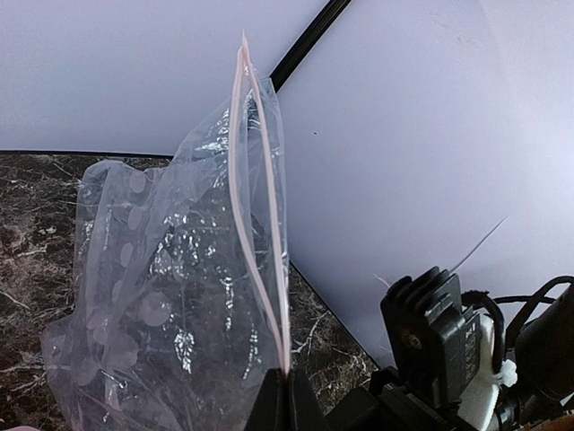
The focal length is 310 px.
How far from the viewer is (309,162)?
0.719m

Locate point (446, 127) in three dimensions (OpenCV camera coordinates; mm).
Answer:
(339, -180, 545)

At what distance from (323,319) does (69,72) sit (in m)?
0.649

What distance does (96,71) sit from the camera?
412 millimetres

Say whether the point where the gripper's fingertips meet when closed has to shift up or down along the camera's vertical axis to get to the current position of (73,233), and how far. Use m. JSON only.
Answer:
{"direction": "up", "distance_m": 0.031}

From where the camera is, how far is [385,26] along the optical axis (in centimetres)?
58.5

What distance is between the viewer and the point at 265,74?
710 mm

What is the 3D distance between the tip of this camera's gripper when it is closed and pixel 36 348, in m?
0.306

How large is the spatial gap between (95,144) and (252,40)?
1.287ft

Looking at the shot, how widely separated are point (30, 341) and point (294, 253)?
60.3 centimetres

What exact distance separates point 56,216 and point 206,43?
1.362 feet

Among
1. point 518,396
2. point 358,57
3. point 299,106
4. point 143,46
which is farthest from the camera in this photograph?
point 299,106

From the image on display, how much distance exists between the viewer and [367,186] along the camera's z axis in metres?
0.648

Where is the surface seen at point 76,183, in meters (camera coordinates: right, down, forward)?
(-0.334, -0.055, 0.430)

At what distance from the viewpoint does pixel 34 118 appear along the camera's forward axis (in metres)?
0.381

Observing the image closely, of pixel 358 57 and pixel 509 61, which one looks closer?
pixel 509 61

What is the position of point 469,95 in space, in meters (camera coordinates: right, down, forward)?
(0.386, -0.246, 0.510)

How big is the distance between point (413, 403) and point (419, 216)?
521 mm

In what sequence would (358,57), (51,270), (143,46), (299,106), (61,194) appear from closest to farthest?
(51,270)
(61,194)
(143,46)
(358,57)
(299,106)

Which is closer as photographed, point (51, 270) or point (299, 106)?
point (51, 270)

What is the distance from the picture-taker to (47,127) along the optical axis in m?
0.412

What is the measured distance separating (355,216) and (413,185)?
0.145 metres

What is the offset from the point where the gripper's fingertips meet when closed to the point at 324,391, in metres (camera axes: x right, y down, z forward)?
(0.072, 0.232, 0.357)

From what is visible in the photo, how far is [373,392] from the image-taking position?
0.159m

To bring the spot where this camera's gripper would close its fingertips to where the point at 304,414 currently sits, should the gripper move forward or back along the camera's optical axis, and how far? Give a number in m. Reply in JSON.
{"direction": "back", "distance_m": 0.028}

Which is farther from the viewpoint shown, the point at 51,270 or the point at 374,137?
the point at 374,137

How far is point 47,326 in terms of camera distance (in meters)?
0.260
